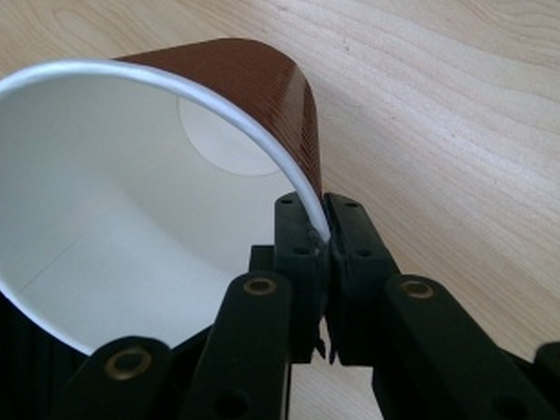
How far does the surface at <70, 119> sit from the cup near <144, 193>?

58 mm

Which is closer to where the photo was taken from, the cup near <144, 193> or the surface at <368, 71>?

The cup near <144, 193>

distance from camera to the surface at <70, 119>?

132 mm

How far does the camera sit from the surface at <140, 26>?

226 mm

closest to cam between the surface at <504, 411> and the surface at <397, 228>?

The surface at <504, 411>

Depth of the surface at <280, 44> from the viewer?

220 mm

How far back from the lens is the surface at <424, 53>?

215 mm

